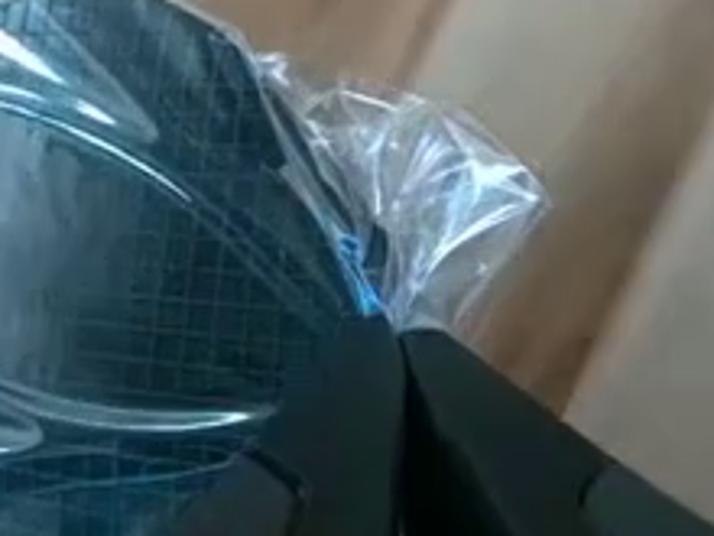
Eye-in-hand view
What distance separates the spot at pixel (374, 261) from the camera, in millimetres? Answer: Approx. 130 millimetres.
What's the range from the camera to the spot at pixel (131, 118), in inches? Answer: Approx. 5.2 inches.
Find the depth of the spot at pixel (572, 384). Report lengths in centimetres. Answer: Approx. 16.1 centimetres.
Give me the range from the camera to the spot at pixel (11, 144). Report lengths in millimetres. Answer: Approx. 133 millimetres.
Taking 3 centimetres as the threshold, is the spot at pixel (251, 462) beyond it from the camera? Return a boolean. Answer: True
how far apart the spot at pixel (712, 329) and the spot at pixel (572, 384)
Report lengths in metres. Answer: Approx. 0.021 metres.
